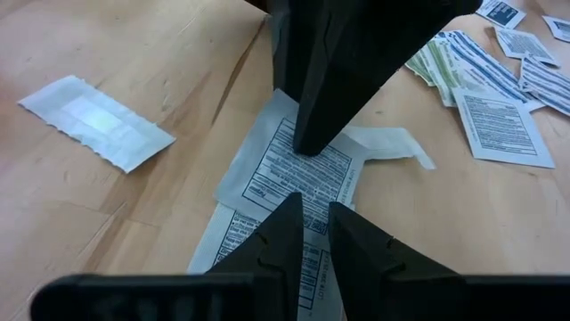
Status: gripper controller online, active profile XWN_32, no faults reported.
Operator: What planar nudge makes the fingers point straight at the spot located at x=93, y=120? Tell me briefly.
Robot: You'd go 90 millimetres left and 31 millimetres up.
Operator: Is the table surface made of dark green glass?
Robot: No, the table surface is light brown and looks like wood.
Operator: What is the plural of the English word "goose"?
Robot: Geese
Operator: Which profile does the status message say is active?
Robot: The active profile is XWN_32.
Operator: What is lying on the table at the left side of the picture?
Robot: It is a white, flat packet lying on its own.
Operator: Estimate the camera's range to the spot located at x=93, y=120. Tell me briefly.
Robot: About 118 millimetres from the camera.
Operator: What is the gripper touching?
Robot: A white packet with printed text
